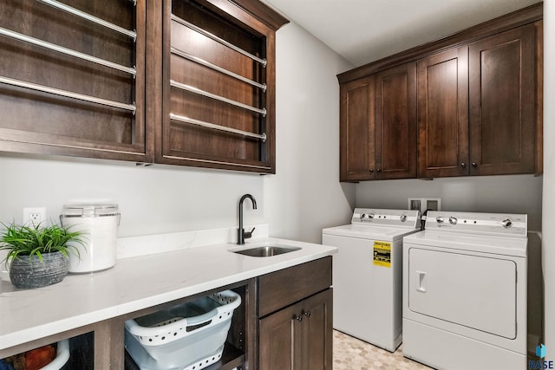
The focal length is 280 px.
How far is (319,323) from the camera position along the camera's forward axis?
157cm

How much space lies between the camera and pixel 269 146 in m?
1.88

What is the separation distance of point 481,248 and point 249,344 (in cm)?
160

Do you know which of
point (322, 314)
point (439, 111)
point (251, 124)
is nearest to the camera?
point (322, 314)

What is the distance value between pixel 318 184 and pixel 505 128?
4.78 feet

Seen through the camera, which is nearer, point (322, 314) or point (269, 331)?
point (269, 331)

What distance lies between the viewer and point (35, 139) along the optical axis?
102 cm

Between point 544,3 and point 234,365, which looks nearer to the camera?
point 234,365

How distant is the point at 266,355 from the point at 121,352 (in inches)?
25.3

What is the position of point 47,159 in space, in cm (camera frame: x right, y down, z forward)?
(-99, -11, 122)

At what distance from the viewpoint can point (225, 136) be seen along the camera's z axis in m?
1.78

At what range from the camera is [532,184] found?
2.23 meters

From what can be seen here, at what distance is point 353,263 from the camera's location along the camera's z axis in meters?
2.41

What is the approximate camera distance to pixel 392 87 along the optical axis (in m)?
2.59

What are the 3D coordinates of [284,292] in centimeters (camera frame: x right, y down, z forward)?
(3, 51, 136)

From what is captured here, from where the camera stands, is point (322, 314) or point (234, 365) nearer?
point (234, 365)

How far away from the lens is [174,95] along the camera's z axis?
1.51 metres

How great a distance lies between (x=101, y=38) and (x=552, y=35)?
227 cm

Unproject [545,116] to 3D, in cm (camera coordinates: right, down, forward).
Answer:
(170, -44, 181)

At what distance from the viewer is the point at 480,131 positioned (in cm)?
214

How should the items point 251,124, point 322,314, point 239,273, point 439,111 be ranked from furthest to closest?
1. point 439,111
2. point 251,124
3. point 322,314
4. point 239,273

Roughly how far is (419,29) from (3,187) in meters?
2.99

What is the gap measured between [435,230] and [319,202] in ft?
3.31
